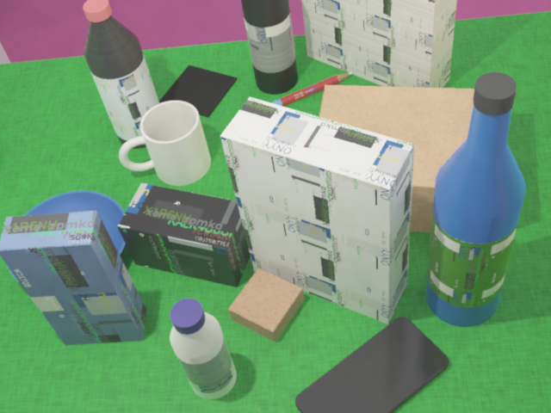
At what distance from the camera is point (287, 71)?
3.222 ft

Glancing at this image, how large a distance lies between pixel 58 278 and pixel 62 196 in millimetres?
221

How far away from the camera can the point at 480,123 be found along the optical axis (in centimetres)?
56.0

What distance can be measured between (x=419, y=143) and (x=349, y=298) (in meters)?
0.192

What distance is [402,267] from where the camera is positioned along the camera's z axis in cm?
73.8

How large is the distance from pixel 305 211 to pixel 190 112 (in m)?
0.291

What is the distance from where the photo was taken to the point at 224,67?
3.459 feet

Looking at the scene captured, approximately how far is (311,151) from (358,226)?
84mm

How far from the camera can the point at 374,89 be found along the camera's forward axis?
872 millimetres

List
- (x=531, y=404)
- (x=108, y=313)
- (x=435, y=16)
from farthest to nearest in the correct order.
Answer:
(x=435, y=16) > (x=108, y=313) > (x=531, y=404)

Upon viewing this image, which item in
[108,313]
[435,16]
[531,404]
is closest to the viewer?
[531,404]

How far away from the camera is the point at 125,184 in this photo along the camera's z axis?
0.934m

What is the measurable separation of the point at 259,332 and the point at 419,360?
6.64 inches

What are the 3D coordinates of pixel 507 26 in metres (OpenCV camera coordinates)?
(0.331, -0.257, 1.038)

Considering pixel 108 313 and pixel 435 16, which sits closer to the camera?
pixel 108 313

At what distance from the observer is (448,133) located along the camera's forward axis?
2.669ft

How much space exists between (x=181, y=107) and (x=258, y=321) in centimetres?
30.3

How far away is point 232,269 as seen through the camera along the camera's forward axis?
31.00 inches

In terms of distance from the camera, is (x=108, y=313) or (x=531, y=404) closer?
(x=531, y=404)

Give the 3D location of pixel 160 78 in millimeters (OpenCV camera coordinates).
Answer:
(-167, -186, 1055)

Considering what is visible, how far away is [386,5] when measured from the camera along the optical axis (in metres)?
0.883

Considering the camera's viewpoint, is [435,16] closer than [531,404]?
No

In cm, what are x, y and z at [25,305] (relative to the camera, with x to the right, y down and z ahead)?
(-28.9, 11.5, 83.5)
